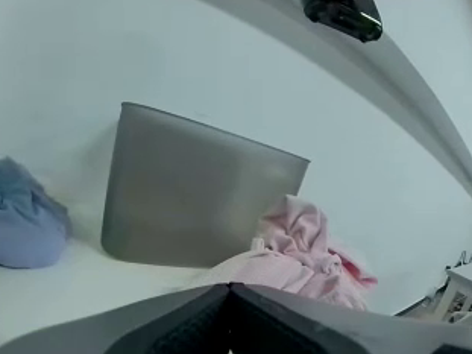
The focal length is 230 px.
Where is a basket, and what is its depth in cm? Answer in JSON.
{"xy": [196, 199], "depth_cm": 35.4}
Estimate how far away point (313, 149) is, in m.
0.72
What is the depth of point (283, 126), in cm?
65.8
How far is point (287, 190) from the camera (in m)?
0.42
